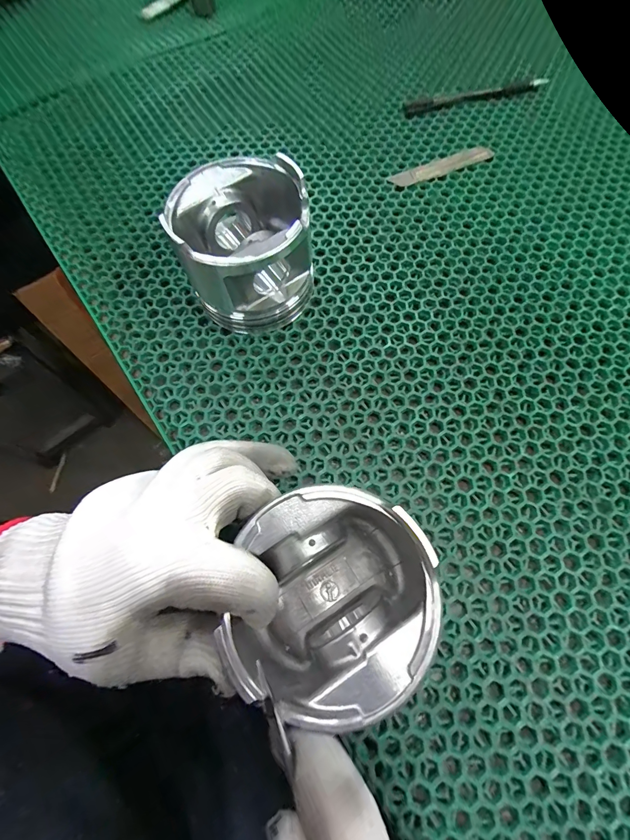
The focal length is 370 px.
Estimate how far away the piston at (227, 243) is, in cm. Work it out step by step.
Opposite edges: (239, 156), (239, 333)
Physical size ≈ 12.7 cm
Apparent size = 333 − 156 = 177 px
Depth = focal length × physical size ÷ apparent size = 370 × 12.7 ÷ 177 = 26.5 cm
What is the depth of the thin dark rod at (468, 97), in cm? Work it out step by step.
Opposite edges: (402, 110), (548, 81)
Physical size ≈ 15.4 cm
Apparent size = √((548 − 402)² + (110 − 81)²) = 149 px
Depth = focal length × physical size ÷ apparent size = 370 × 15.4 ÷ 149 = 38.2 cm
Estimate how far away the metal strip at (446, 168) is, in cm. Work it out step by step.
Opposite edges: (392, 184), (491, 150)
Physical size ≈ 9.9 cm
Apparent size = √((491 − 392)² + (184 − 150)²) = 105 px
Depth = focal length × physical size ÷ apparent size = 370 × 9.9 ÷ 105 = 34.9 cm
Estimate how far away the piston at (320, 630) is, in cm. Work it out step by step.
Opposite edges: (330, 485), (330, 735)
Physical size ≈ 12.5 cm
Apparent size = 735 − 485 = 250 px
Depth = focal length × physical size ÷ apparent size = 370 × 12.5 ÷ 250 = 18.5 cm
